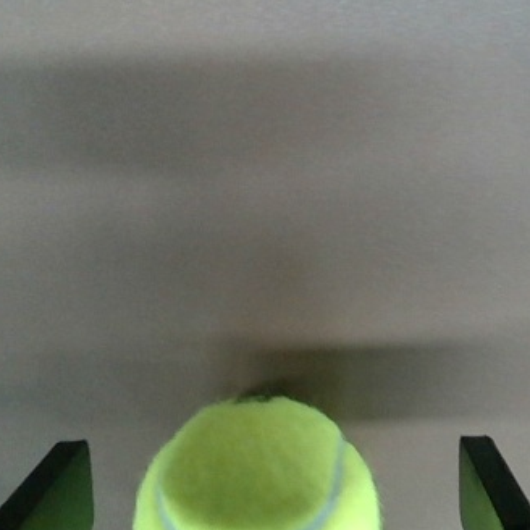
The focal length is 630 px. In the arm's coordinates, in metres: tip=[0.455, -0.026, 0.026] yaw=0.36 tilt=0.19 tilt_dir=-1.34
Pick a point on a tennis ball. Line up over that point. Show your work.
Tennis ball: at (257, 514)
Going straight down, the gripper lands at: (279, 425)
Gap right in the picture: about -0.004 m
Gap up in the picture: about -0.010 m
Picture right, in the arm's axes = (cos(yaw), sin(yaw)) = (cos(0.36), sin(0.36)) = (0.936, 0.352)
Picture up, in the arm's axes = (-sin(yaw), cos(yaw)) = (-0.352, 0.936)
Move = gap right * picture right + gap up * picture up = -0.004 * (0.936, 0.352) + (-0.010) * (-0.352, 0.936) = (0.000, -0.011) m
Target = tip + move = (0.455, -0.026) + (0.000, -0.011) = (0.455, -0.037) m
Length of the move = sqrt(0.000^2 + (-0.011)^2) = 0.011 m
Already lined up (within 0.02 m)? 0.011 < 0.02, so yes
